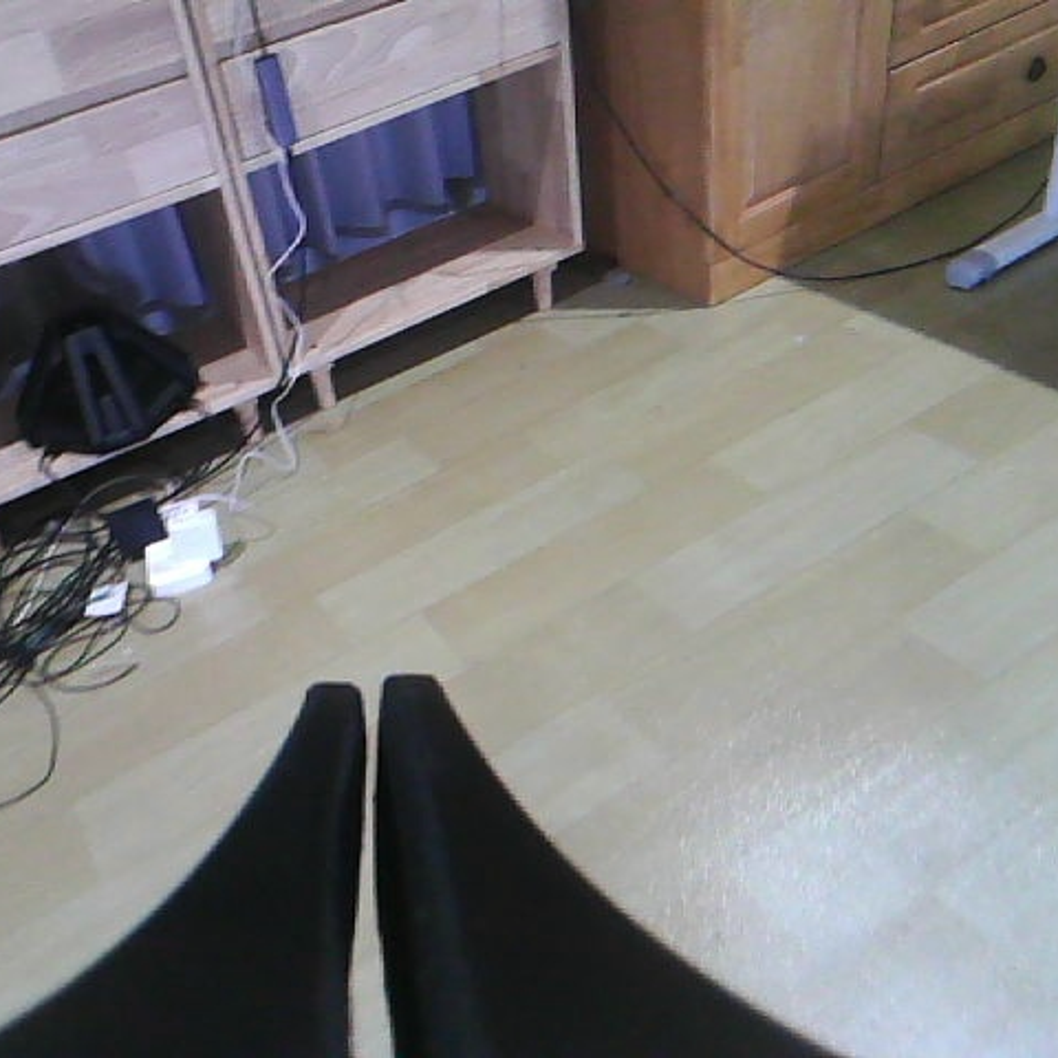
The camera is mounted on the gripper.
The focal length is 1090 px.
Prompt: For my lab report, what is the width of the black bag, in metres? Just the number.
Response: 0.23

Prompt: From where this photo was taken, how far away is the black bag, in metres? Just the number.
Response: 1.69

